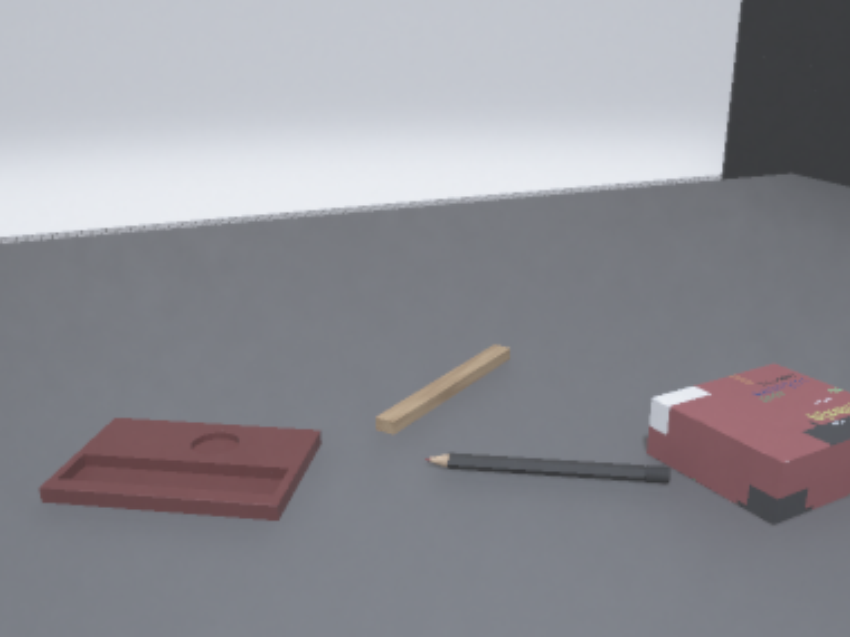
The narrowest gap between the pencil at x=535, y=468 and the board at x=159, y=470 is 7 cm.
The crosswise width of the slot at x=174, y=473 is 3 cm.
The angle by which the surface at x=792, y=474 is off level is 89°.
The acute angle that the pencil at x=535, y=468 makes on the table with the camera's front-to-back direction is 82°.
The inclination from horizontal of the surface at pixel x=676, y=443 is 90°.
